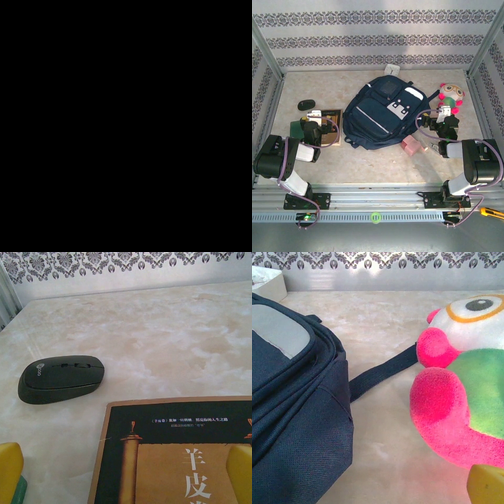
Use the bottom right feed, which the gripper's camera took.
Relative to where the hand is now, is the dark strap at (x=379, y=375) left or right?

Right.

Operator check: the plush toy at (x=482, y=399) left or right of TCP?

Right.

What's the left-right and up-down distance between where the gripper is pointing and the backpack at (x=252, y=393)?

Left by 67 mm, up by 4 mm.

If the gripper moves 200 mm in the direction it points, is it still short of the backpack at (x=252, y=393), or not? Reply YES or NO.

NO.

